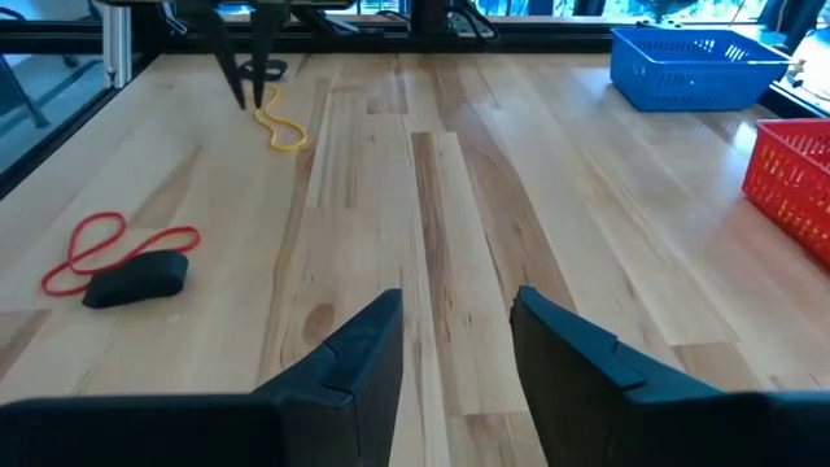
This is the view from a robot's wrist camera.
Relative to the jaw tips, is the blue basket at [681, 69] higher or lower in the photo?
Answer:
higher
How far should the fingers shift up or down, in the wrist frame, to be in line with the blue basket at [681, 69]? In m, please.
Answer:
up by 0.063
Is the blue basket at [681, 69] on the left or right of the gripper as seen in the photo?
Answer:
right
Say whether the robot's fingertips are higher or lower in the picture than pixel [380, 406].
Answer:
higher
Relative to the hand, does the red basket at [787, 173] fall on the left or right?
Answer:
right
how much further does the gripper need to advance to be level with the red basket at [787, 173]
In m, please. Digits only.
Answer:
0.202
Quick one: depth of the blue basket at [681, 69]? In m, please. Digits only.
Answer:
0.420
